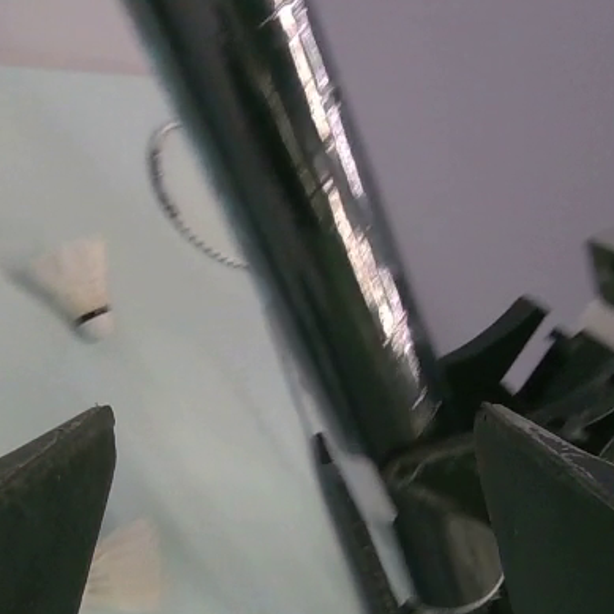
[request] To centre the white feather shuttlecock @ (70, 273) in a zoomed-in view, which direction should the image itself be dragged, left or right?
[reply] right
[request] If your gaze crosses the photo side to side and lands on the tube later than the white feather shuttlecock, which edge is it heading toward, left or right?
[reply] right
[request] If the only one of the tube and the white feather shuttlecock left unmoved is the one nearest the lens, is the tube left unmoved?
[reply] yes
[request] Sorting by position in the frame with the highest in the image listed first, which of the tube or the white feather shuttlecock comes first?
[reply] the tube
